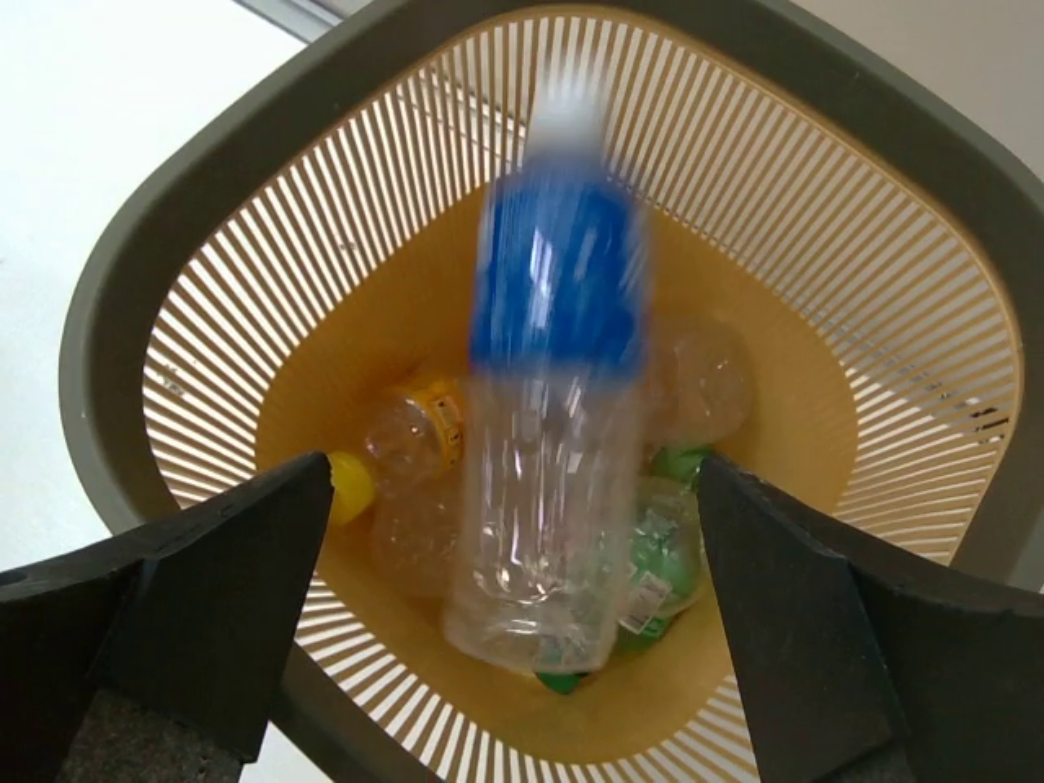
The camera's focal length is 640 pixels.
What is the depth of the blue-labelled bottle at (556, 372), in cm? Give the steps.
Physical span ≈ 23.9 cm
Endpoints: (529, 671), (582, 94)
Span in the image = √((582 − 529)² + (671 − 94)²) = 579 px
Distance from the camera = focal length × physical span ÷ span in the image = 640 × 23.9 ÷ 579 = 26.4 cm
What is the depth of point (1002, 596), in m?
0.069
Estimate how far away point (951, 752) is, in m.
0.062
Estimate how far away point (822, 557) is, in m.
0.085
